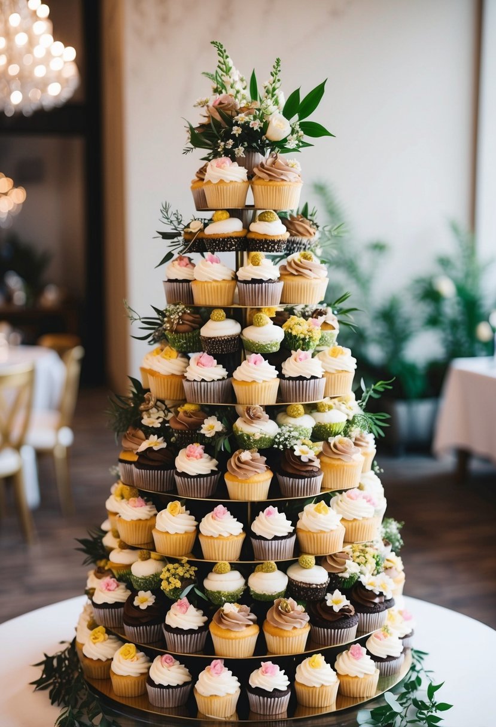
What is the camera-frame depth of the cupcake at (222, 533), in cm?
209.6
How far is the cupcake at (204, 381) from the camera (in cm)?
214.1
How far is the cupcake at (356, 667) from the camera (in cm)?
213.1
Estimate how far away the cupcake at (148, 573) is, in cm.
219.3
